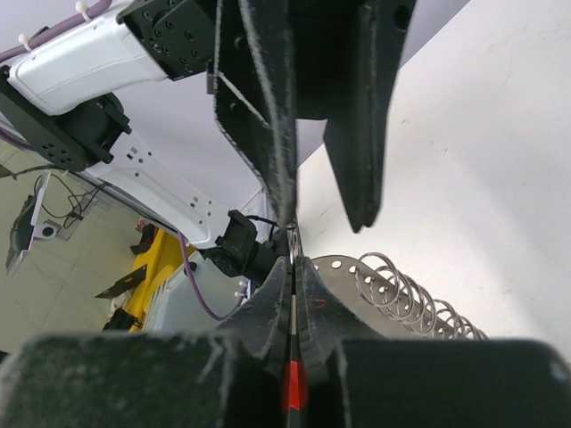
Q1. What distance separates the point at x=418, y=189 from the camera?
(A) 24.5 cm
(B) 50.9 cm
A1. (B)

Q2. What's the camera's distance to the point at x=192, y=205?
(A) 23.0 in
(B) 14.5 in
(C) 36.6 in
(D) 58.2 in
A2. (A)

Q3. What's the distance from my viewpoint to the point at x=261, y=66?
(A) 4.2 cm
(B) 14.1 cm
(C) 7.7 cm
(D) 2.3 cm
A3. (B)

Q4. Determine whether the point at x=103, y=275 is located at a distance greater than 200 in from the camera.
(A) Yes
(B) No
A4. (B)

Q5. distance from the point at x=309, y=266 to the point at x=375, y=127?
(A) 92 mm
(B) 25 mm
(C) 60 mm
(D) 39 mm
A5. (C)

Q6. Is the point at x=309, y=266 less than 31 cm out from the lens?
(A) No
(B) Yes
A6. (B)

